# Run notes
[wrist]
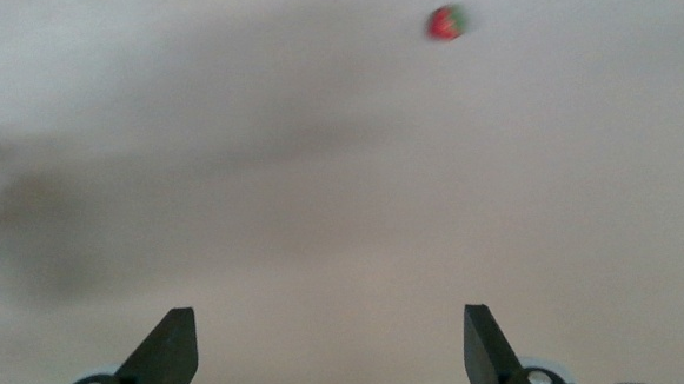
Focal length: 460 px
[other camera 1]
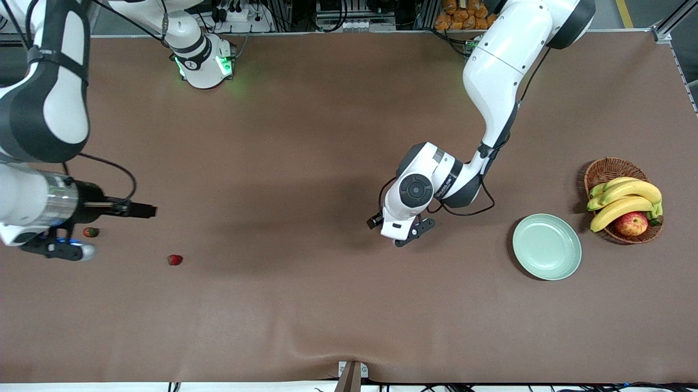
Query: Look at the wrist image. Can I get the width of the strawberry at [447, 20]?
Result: 4.0cm
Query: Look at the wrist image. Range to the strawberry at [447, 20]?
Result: 44.2cm
